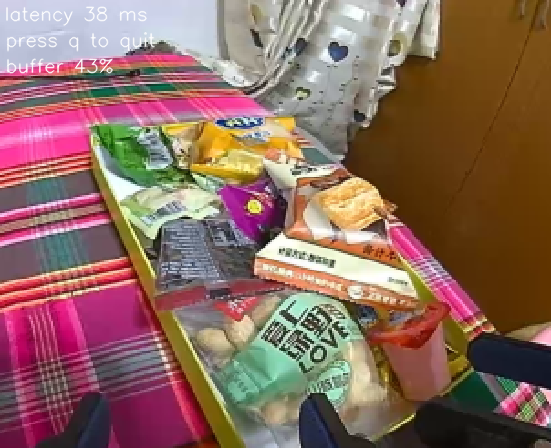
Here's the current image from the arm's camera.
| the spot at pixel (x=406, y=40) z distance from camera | 0.912m |
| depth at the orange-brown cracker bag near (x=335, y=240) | 0.191m |
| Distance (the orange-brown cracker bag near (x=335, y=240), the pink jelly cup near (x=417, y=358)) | 0.071m |
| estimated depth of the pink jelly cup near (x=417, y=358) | 0.183m |
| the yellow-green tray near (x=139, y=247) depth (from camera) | 0.210m |
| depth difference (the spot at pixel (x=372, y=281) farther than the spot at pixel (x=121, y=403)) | 0.029m |
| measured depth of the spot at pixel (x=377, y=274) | 0.196m |
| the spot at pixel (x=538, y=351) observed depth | 0.146m |
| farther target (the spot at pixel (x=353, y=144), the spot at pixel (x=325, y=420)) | the spot at pixel (x=353, y=144) |
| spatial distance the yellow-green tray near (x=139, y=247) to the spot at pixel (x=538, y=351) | 0.208m |
